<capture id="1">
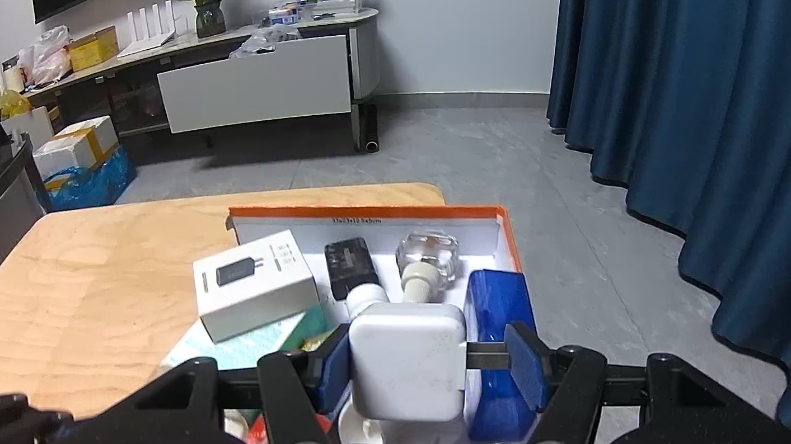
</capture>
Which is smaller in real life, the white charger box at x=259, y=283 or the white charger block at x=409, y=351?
The white charger block

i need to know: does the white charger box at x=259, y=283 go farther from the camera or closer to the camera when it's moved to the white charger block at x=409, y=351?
Closer

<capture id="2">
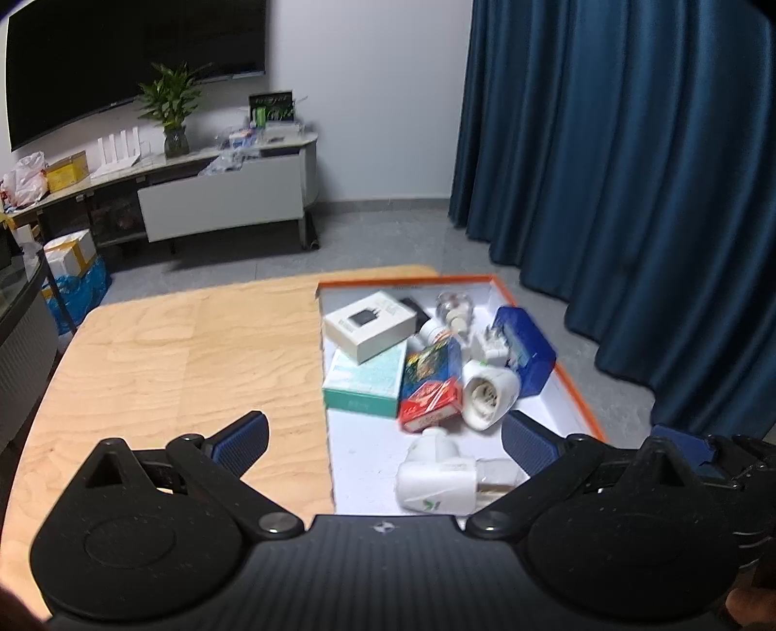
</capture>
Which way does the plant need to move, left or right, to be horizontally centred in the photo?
Right

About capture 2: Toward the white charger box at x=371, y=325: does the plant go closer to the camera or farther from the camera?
Closer

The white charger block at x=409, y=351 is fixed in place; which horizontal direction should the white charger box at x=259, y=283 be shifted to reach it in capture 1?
Right

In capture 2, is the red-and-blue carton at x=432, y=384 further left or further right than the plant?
Right

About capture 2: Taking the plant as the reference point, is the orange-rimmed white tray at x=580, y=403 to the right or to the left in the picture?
Right

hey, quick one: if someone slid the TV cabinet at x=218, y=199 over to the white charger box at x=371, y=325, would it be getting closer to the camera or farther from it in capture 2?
Closer

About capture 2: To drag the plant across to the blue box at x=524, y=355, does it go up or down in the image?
Down

